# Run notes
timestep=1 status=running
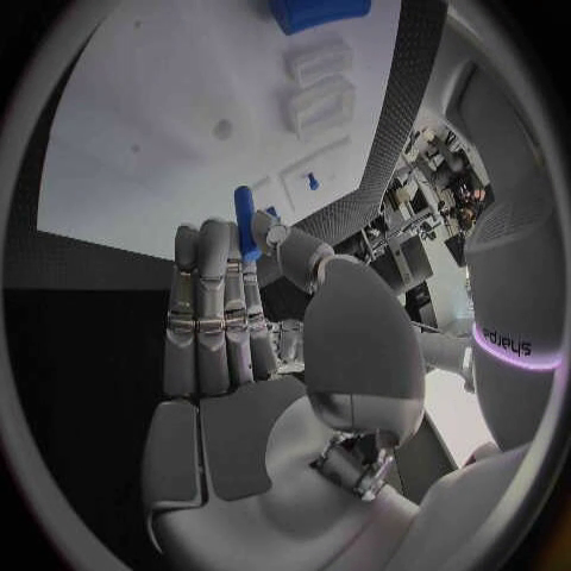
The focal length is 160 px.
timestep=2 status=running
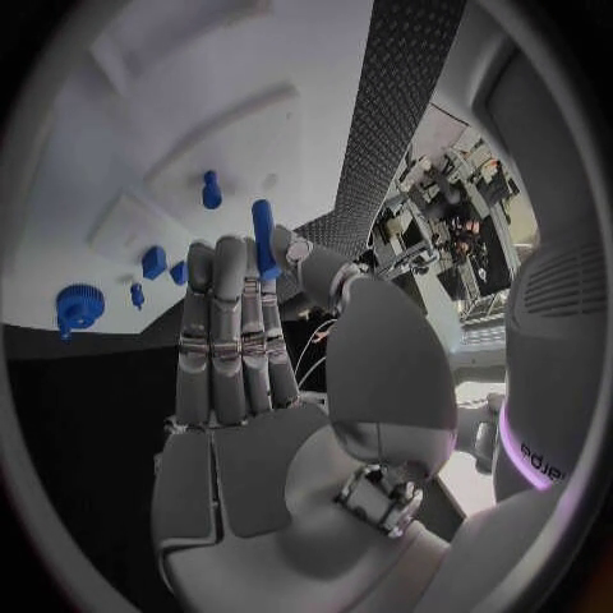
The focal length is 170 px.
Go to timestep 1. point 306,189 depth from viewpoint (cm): 25
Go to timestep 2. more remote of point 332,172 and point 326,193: point 326,193
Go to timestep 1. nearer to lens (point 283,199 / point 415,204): point 283,199
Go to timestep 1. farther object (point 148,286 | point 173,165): point 148,286
